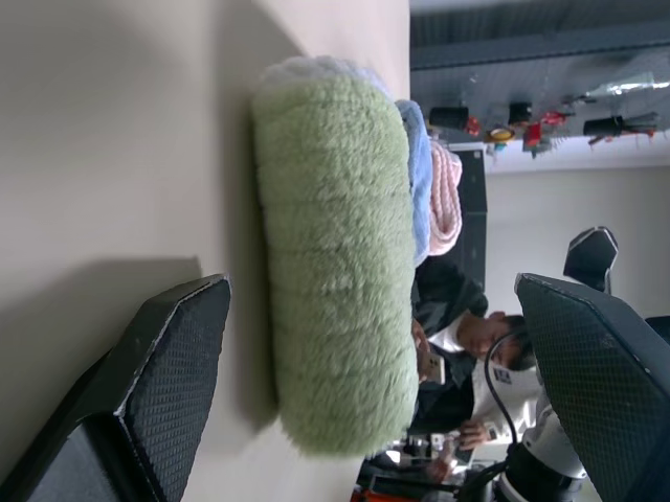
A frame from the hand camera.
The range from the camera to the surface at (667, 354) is 6.8 cm.
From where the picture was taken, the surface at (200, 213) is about 10.1 cm away.
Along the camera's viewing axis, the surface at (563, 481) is 33.9 cm out.
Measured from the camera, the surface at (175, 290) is 8.9 cm away.
